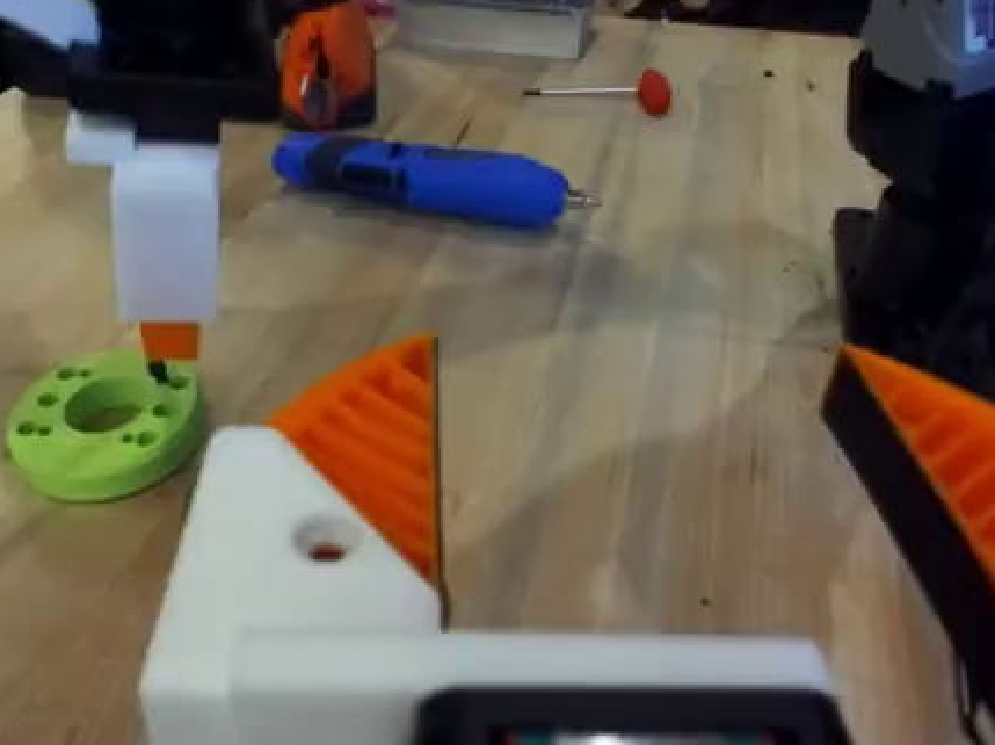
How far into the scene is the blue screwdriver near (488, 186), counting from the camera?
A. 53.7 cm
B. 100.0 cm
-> A.
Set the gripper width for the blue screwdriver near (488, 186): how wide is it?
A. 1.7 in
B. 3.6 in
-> A.
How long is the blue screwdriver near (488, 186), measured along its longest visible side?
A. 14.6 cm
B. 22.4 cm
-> B.
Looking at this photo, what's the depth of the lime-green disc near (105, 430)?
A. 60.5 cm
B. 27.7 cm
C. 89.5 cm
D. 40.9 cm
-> D.
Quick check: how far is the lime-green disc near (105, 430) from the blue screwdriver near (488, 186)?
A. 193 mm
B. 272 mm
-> B.
